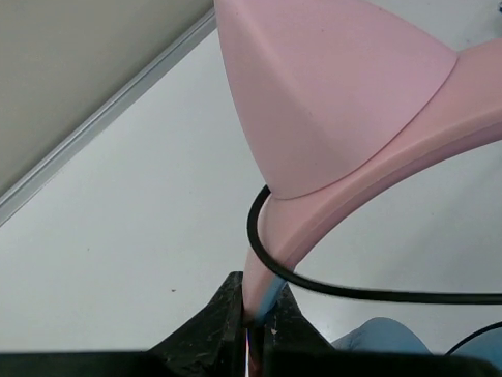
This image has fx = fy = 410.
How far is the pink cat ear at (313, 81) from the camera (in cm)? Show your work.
Real size ~ 4.8 cm
Opposite edges: (234, 97), (454, 53)
Size in pixels = sqrt((454 - 234)**2 + (97 - 53)**2) = 224 px
Distance = focal length * real size / size in pixels = 410 * 4.8 / 224 = 8.8 cm
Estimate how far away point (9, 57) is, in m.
0.485
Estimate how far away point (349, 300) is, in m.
0.483
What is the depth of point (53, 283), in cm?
55.8
